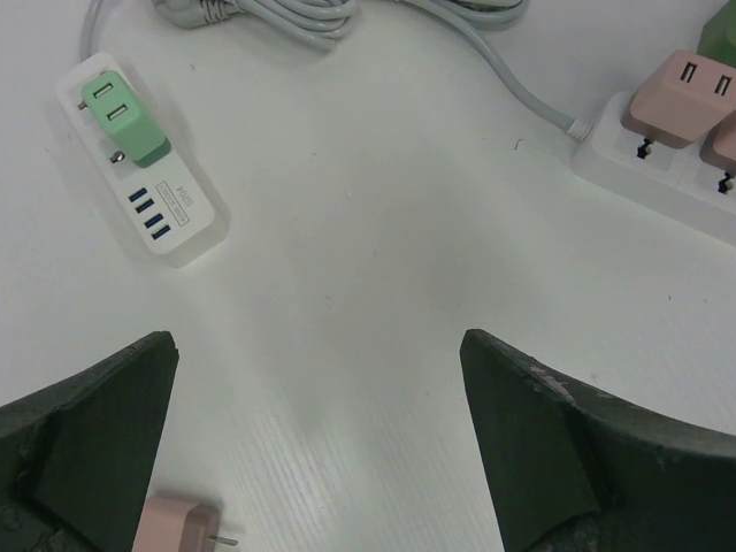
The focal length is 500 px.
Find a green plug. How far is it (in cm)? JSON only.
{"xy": [110, 100], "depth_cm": 28.5}
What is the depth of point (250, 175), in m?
0.35
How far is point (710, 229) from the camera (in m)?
0.31
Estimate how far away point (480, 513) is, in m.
0.29
